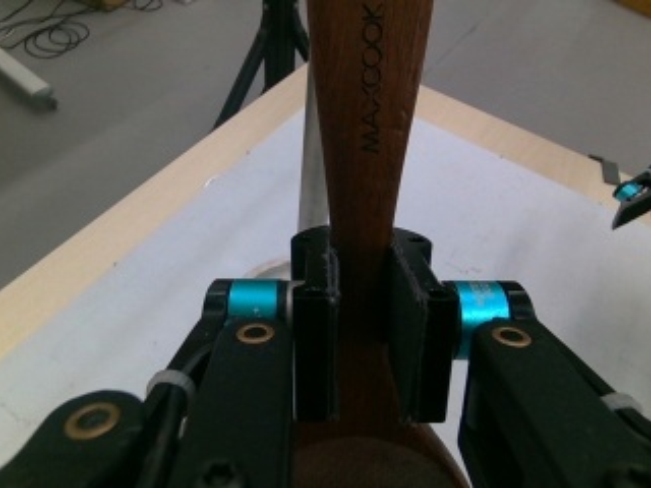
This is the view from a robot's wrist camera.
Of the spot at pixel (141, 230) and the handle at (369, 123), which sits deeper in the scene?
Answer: The spot at pixel (141, 230).
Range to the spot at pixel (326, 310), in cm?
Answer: 7.6 centimetres.
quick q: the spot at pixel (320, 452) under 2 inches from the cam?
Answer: No.
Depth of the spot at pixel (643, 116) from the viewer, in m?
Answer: 1.790 metres.
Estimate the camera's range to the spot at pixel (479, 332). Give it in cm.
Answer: 7.1 centimetres.
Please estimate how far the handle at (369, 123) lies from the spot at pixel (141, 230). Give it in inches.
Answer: 17.0 inches.
